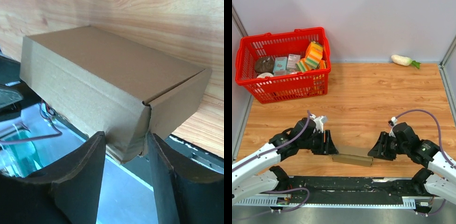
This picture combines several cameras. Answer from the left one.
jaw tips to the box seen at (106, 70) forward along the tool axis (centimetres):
4.6
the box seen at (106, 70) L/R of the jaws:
left
